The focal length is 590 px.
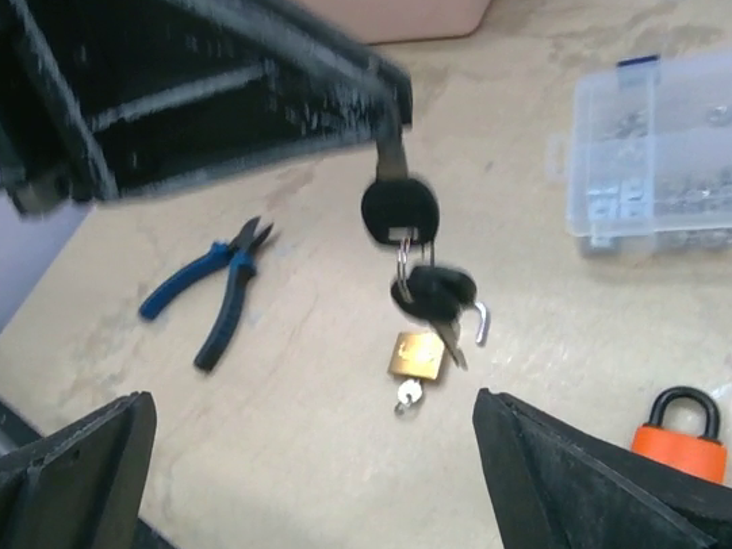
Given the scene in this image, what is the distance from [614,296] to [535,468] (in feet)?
1.002

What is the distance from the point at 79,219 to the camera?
723mm

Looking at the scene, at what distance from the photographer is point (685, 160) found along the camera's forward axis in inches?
14.72

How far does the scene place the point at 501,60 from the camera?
21.59 inches

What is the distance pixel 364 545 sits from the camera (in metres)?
0.362

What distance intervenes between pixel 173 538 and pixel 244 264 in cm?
22.8

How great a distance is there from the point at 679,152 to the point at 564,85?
149 mm

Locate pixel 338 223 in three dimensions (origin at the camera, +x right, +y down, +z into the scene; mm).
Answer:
(-25, -44, 520)

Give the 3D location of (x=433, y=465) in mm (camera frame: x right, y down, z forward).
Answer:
(42, 121, 372)

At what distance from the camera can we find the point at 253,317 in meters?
0.502

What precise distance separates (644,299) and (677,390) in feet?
0.213

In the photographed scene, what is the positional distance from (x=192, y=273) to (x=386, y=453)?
26.4 cm

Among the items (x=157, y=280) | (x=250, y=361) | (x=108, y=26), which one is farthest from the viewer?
(x=157, y=280)

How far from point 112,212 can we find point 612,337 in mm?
561

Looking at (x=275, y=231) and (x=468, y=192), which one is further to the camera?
(x=275, y=231)

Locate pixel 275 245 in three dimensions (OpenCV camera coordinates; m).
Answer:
(-0.084, -0.027, 0.538)

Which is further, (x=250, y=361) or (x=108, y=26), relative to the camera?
(x=250, y=361)

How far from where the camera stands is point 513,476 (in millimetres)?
119

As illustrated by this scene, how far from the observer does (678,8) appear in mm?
495

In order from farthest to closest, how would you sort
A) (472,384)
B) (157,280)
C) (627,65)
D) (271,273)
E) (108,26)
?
(157,280)
(271,273)
(627,65)
(472,384)
(108,26)

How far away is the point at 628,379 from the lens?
355 millimetres

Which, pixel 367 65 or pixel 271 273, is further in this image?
pixel 271 273

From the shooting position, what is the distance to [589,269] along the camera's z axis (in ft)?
1.320
